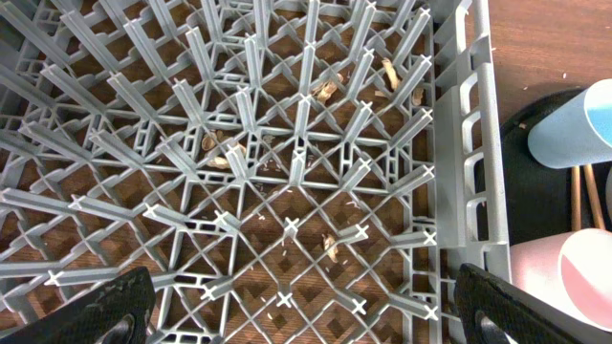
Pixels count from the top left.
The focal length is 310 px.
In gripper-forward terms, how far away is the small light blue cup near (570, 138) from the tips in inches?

~8.6 inches

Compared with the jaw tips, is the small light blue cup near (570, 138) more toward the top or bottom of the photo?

top

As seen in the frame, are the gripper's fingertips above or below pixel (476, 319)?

above

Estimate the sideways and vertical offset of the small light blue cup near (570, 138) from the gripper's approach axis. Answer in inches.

right: 10.3 inches, down: 1.2 inches

